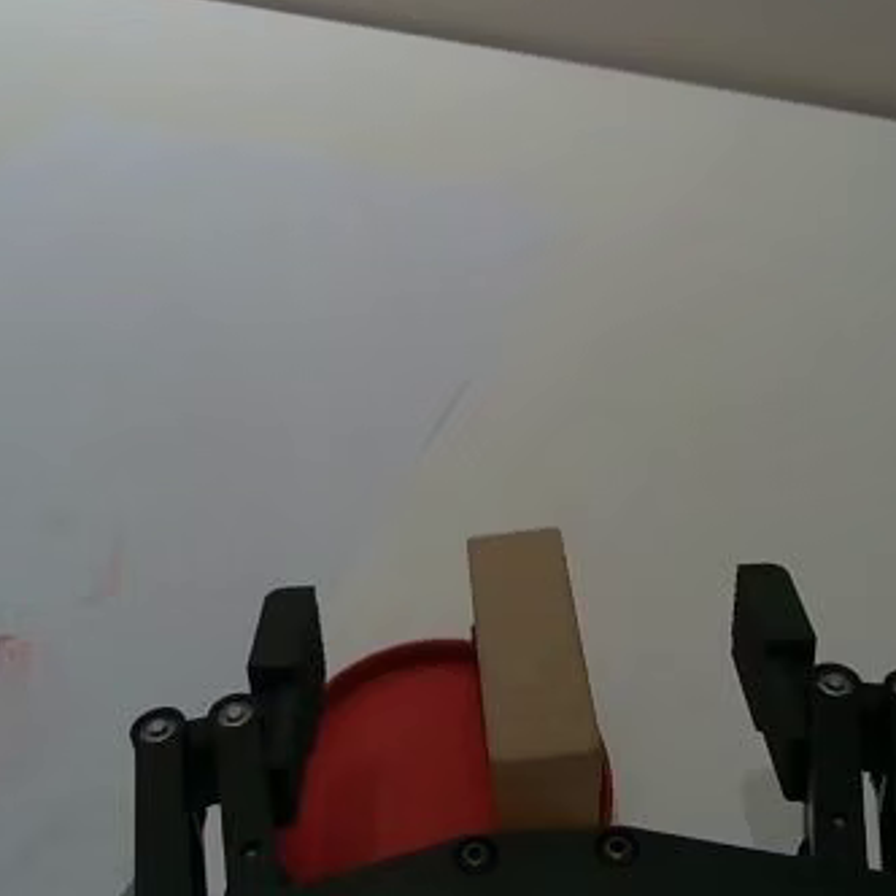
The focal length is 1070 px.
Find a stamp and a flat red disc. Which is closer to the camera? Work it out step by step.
Stamp: pixel (535, 676), depth ≈ 16.5 cm
Flat red disc: pixel (381, 727), depth ≈ 20.7 cm
Compare the depths: 16.5 < 20.7
Answer: stamp
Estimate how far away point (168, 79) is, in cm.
44.8
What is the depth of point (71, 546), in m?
0.260
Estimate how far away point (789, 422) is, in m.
0.296
